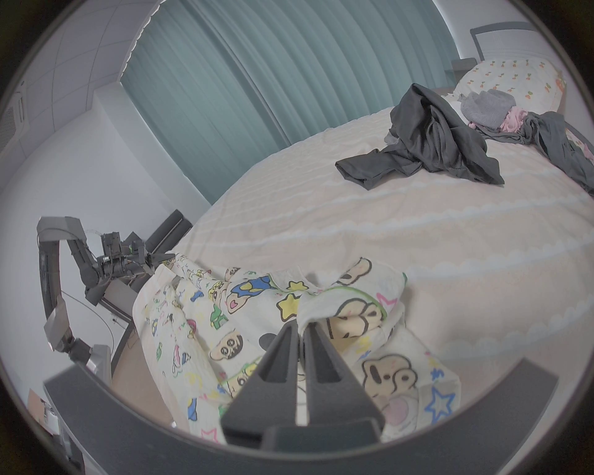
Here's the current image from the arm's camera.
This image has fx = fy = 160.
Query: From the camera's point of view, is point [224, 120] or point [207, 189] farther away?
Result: Point [207, 189]
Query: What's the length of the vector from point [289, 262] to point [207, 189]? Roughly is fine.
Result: 2.5 meters
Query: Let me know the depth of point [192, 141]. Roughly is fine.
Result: 1.6 meters
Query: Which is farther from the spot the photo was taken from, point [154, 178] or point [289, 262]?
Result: Point [154, 178]
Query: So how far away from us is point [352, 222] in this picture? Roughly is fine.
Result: 0.2 meters
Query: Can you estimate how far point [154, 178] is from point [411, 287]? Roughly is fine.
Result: 2.7 meters
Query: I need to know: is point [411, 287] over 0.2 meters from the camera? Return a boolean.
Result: False
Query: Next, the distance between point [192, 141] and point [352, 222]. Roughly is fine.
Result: 2.3 meters
